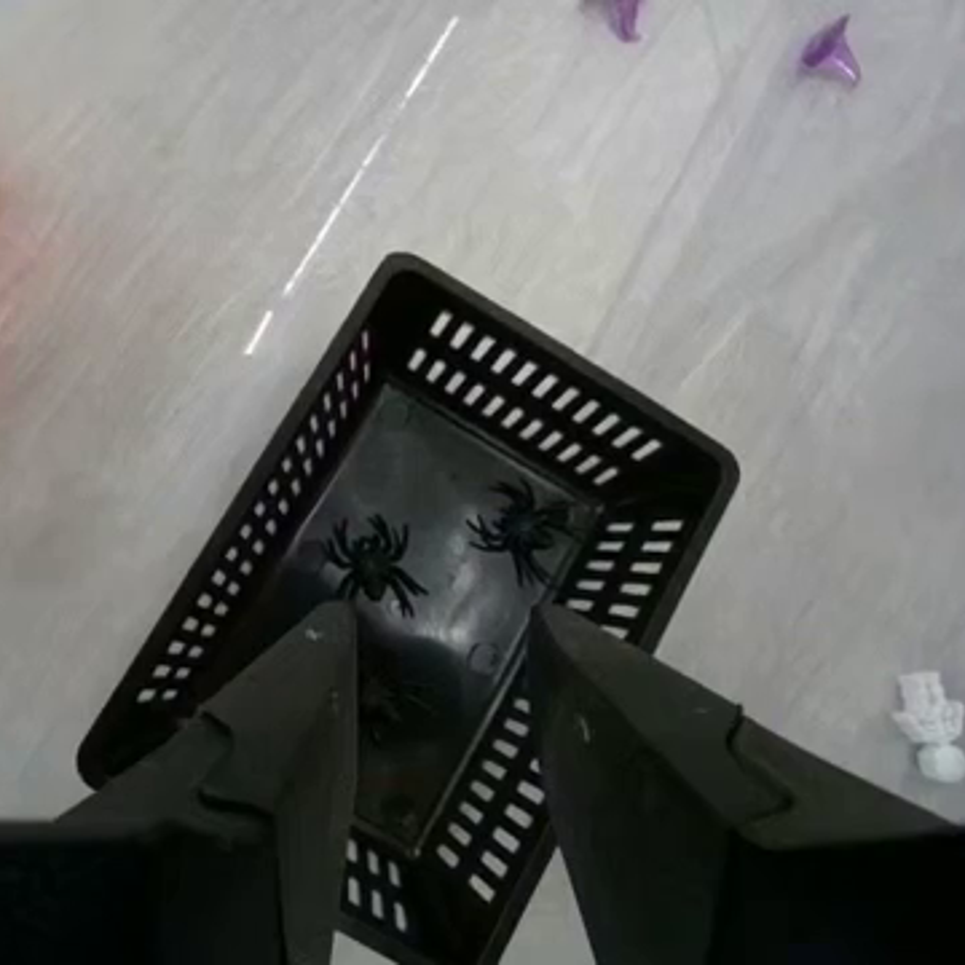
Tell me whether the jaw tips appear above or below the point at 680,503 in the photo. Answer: Below
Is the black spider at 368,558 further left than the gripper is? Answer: Yep
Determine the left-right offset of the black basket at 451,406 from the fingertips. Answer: Right by 1.6 centimeters
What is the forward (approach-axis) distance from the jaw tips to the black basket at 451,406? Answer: Approximately 17.0 centimeters
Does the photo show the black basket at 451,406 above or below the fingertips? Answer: Above
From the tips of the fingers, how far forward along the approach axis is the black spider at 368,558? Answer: Approximately 14.9 centimeters
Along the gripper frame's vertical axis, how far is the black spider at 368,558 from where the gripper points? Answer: Down by 5.6 centimeters
